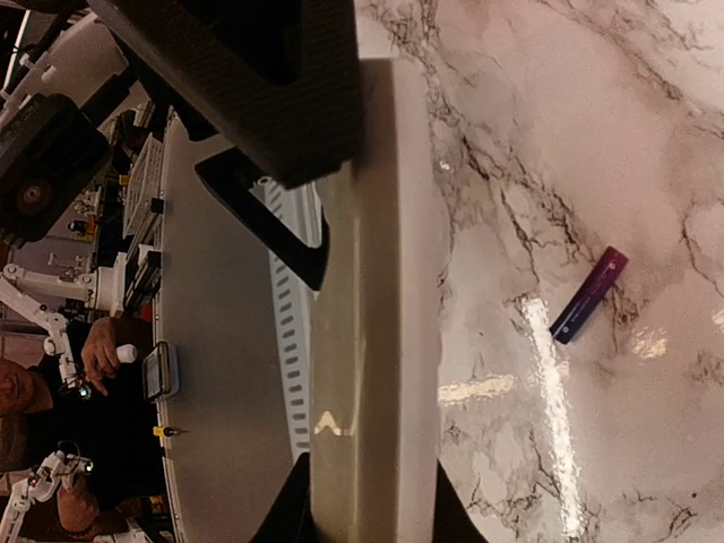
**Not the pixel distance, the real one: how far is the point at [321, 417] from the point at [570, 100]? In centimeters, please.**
17.1 centimeters

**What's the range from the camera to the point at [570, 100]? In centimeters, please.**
15.0 centimeters

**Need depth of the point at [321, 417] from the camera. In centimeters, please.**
6.4 centimeters

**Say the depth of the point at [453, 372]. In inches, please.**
7.3 inches

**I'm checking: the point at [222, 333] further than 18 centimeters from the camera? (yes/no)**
Yes

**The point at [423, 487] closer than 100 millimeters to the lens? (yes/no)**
Yes

